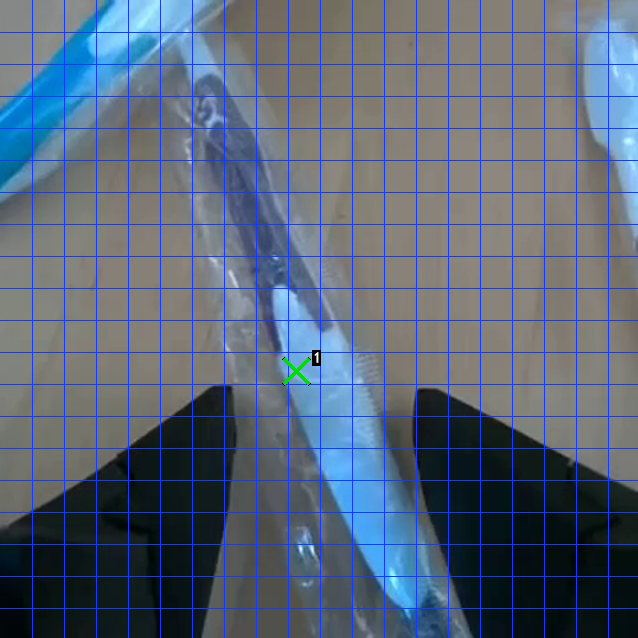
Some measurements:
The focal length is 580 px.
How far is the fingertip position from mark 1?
1.1cm
